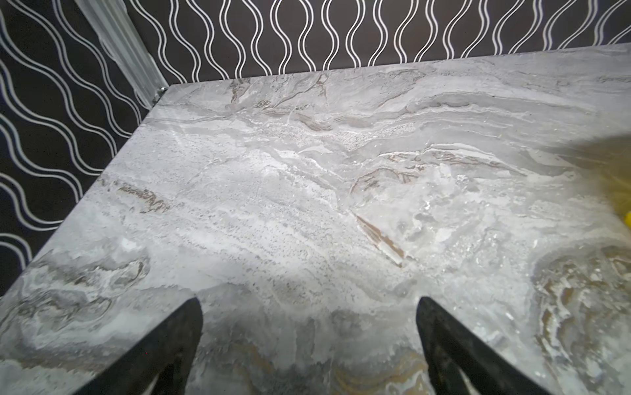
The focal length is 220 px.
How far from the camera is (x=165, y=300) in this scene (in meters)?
0.15

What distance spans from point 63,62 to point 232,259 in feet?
1.12

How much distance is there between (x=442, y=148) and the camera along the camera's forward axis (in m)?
0.23

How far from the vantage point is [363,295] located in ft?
0.48

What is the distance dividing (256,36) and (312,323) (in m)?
0.40

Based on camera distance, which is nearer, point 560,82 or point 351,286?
point 351,286

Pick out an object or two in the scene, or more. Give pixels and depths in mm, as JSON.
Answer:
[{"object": "marble table", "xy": [307, 171], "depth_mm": 224}]

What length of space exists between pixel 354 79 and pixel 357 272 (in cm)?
28.0

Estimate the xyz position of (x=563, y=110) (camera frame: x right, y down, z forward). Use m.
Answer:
(0.291, -0.085, 0.254)

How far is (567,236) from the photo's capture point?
16.1 cm

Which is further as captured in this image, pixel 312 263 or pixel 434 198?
pixel 434 198

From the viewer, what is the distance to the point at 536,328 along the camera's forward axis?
12.9 centimetres

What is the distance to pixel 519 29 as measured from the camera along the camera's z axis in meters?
0.37

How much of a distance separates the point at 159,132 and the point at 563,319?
1.338ft

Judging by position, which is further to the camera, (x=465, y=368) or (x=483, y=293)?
(x=483, y=293)

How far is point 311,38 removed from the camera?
372mm

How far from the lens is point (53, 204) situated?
0.26m

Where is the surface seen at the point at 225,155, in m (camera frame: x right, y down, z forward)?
(-0.097, -0.035, 0.250)
